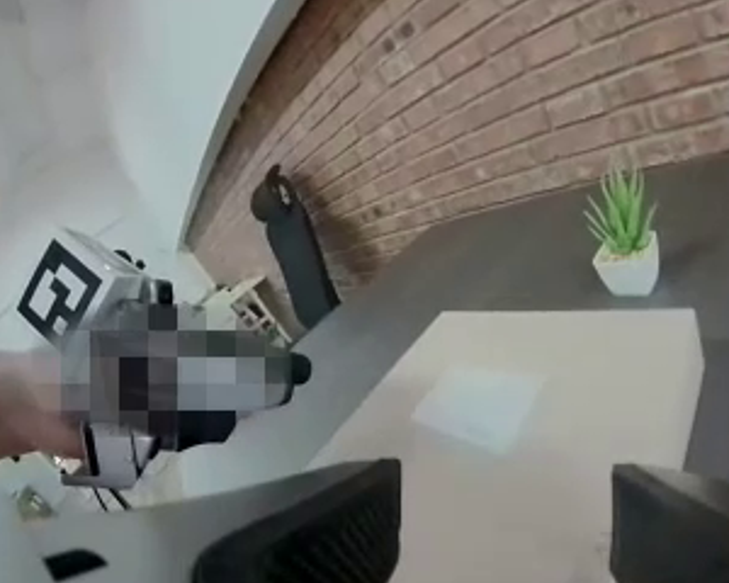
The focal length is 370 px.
The spot at pixel column 441, row 132 lies at roughly 31.3 in from the camera.
Looking at the spot at pixel column 290, row 324 and the spot at pixel column 402, row 236, the one further back is the spot at pixel column 290, row 324.
The actual distance between the spot at pixel column 671, row 557 and the spot at pixel column 441, row 132 is close to 34.1 in.
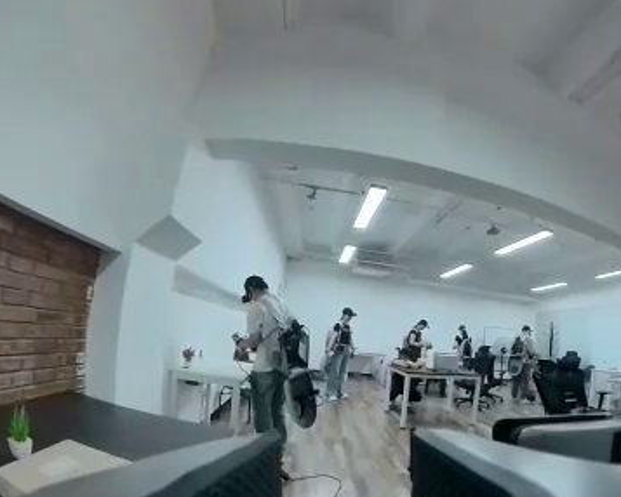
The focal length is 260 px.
The spot at pixel column 293, row 240 lies at roughly 192.8 in from the camera.
Looking at the spot at pixel column 152, row 226 and the spot at pixel column 228, row 235, the one further back is the spot at pixel column 228, row 235.
The actual distance between the spot at pixel column 216, row 331 and the spot at pixel column 293, row 240 is close to 97.6 in.
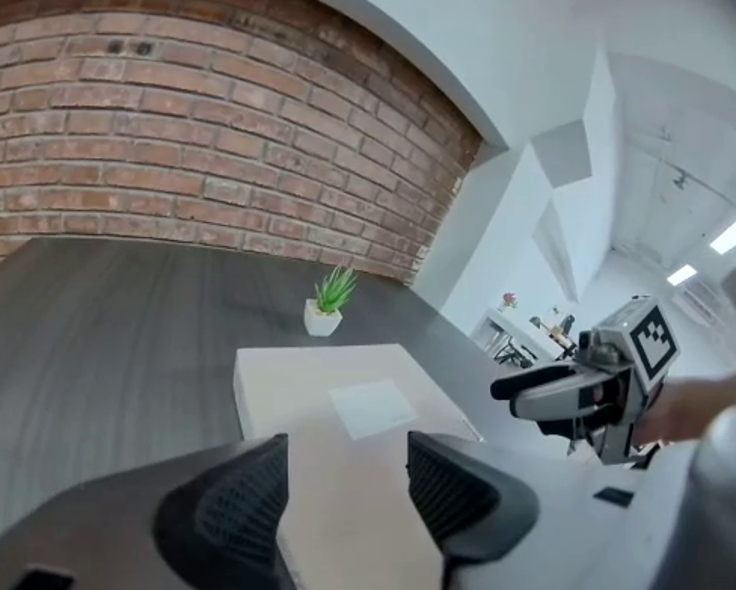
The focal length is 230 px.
The spot at pixel column 432, row 349 lies at roughly 20.5 in from the camera.
Looking at the spot at pixel column 294, row 370 and the spot at pixel column 199, row 133, the one further back is the spot at pixel column 199, row 133.
The actual distance between the spot at pixel column 145, row 385 and the spot at pixel column 471, row 384 is close to 21.8 in.
